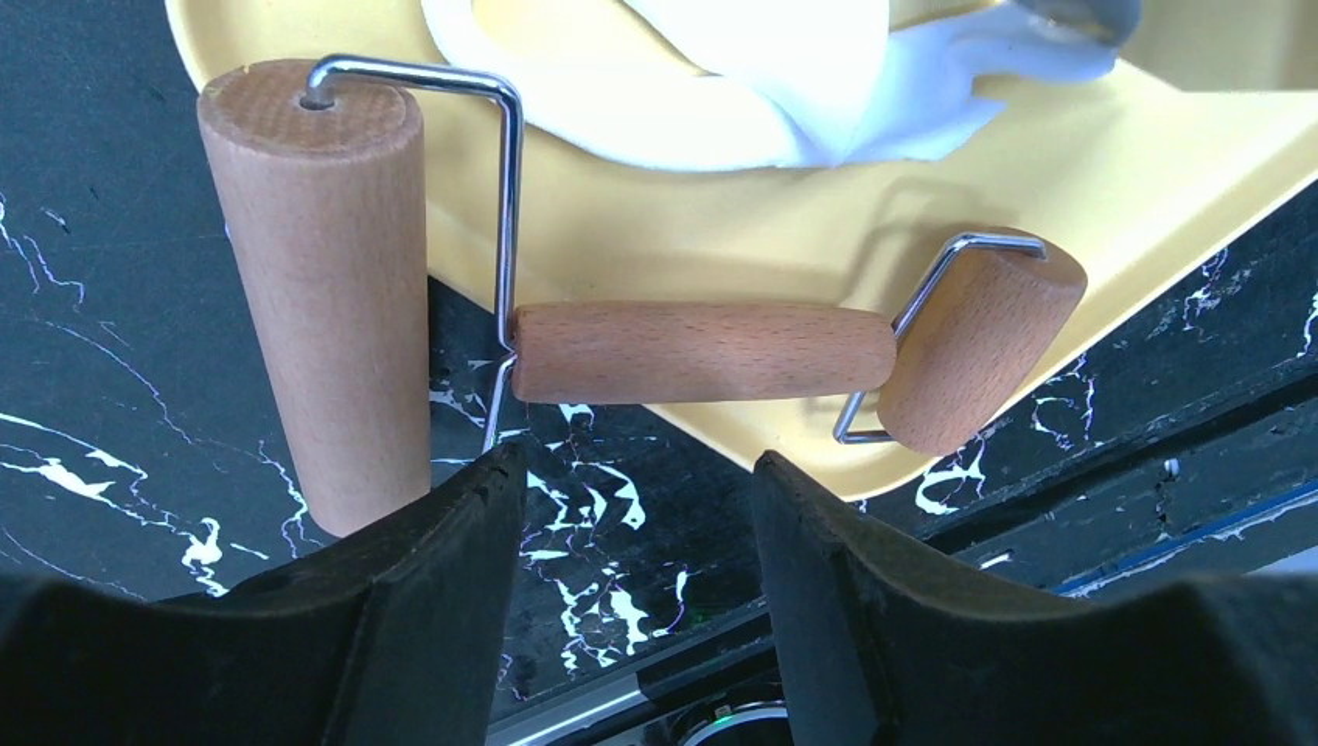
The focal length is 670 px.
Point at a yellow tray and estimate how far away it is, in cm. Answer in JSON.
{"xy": [1132, 167], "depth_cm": 17.1}
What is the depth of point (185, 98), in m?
0.13
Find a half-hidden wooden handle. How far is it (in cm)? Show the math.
Position in the image: (606, 350)
Endpoints: (703, 303), (703, 401)
Size in the image = 401 − 303 = 98 px
Physical size ≈ 2.2 cm
Depth = focal length × physical size ÷ size in the image = 670 × 2.2 ÷ 98 = 15.0 cm
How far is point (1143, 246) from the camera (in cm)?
18.4
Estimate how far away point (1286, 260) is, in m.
0.21
